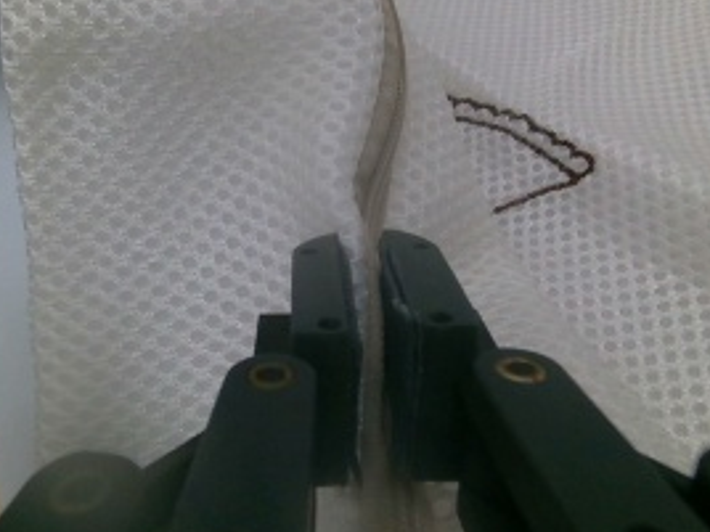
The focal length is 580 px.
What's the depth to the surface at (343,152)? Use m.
It's 0.14 meters away.

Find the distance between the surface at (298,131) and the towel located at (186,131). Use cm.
The distance is about 3 centimeters.

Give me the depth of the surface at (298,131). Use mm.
Its depth is about 158 millimeters.

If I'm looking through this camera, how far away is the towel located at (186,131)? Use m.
Somewhere near 0.16 meters.

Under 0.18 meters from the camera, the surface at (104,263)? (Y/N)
Y.

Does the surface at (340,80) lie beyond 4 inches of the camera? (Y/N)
Y.

